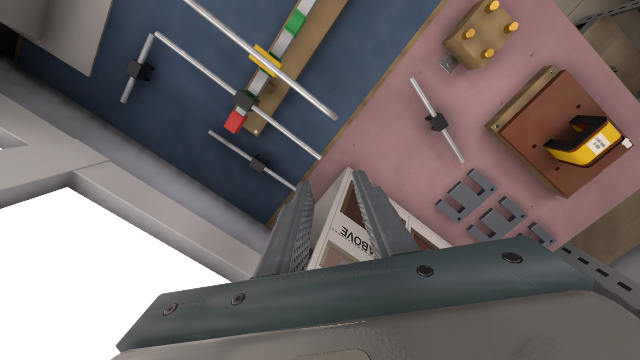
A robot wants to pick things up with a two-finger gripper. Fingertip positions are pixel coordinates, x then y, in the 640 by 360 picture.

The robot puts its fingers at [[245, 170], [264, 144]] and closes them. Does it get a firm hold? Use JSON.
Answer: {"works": true}

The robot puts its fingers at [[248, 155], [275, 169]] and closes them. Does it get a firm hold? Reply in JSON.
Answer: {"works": false, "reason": "too_narrow"}

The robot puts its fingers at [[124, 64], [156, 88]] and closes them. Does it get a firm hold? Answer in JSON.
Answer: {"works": true}

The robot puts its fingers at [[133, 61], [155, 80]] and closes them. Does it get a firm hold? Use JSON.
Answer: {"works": true}

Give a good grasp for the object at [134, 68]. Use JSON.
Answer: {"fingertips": [[132, 58], [157, 80]]}

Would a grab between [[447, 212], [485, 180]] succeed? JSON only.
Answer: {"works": false, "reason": "too_narrow"}

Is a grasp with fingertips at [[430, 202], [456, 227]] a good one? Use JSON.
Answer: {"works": false, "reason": "slips"}

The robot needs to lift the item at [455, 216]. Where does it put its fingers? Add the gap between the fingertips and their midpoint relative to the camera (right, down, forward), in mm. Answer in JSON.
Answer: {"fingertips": [[449, 183], [481, 209]], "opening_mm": 90, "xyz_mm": [286, 34, 440]}

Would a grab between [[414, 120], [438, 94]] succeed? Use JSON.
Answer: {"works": true}

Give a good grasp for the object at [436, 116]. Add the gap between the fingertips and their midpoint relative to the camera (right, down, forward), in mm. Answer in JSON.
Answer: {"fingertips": [[423, 128], [444, 113]], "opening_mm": 41, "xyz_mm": [198, -102, 390]}

